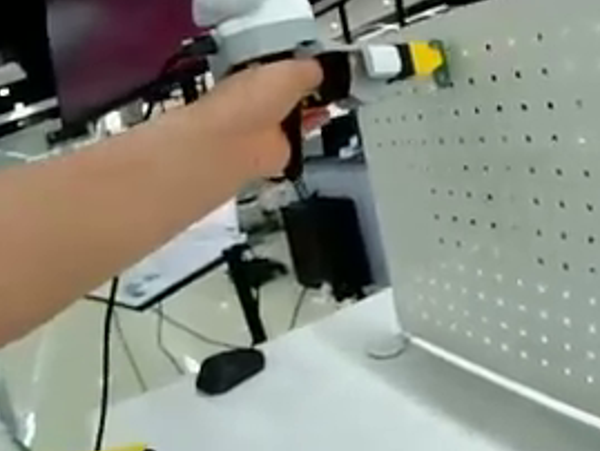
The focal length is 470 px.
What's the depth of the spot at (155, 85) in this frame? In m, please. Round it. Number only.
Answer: 0.8
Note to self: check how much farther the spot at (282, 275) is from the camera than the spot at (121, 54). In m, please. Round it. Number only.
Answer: 2.7
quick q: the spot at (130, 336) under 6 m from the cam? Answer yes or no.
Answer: Yes.
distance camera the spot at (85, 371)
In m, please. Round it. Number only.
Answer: 2.7
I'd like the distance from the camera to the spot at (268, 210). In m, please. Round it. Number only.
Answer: 4.8
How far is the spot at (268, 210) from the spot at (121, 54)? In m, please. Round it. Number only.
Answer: 4.0
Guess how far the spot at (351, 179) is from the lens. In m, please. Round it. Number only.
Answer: 2.7
